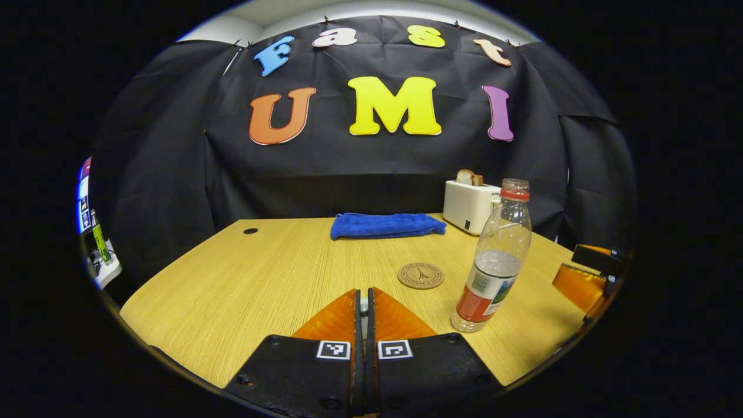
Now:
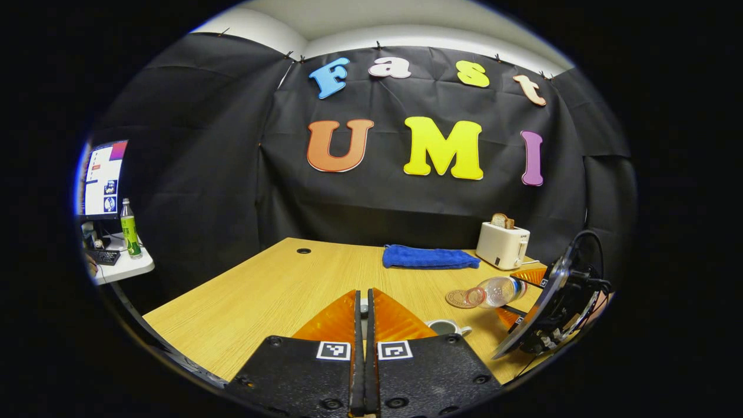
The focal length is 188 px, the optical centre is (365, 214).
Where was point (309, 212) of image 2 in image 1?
[256, 190]
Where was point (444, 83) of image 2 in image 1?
[393, 45]
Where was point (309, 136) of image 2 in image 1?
[251, 113]
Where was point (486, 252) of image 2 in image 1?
[454, 214]
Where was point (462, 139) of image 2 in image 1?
[414, 94]
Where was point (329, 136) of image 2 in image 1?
[270, 110]
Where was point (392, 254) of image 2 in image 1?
[342, 223]
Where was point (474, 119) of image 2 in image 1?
[427, 75]
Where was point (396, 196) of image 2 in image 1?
[343, 161]
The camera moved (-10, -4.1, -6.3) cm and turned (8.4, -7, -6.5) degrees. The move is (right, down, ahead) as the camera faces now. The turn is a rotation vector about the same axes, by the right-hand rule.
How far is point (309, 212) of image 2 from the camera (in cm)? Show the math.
Match in image 1: (256, 190)
Lens distortion: too large to triangulate
Estimated depth ~ 79.0 cm
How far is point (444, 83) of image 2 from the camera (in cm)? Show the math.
Match in image 1: (393, 45)
Lens distortion: too large to triangulate
Estimated depth ~ 65.6 cm
